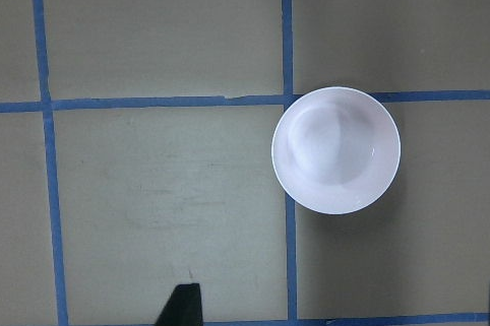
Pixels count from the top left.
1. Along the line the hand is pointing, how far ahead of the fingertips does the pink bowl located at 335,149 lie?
That'd be 320 mm.
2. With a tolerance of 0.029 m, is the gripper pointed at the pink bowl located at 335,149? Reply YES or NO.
YES.
